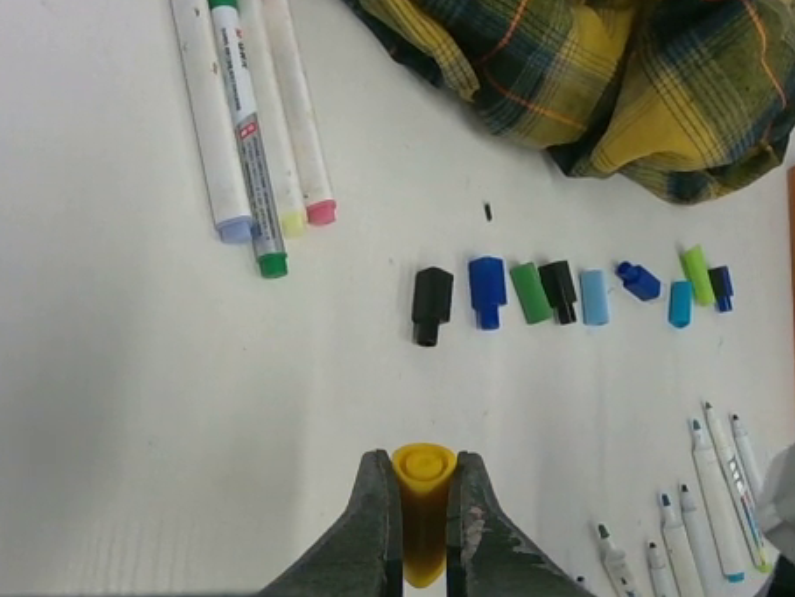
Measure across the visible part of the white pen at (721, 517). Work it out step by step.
Physical span ≈ 11.0 cm
Opposite edges: (695, 420), (738, 580)
Span in pixels = √((738 - 695)² + (580 - 420)²) = 166 px
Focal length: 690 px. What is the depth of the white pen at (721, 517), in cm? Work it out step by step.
Depth = focal length × physical span / span in pixels = 690 × 11.0 / 166 = 45.7 cm
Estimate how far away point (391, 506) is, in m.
0.111
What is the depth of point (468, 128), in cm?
34.0
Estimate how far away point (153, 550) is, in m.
0.212
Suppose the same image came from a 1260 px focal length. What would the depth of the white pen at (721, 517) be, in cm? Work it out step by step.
Depth = focal length × physical span / span in pixels = 1260 × 11.0 / 166 = 83.5 cm
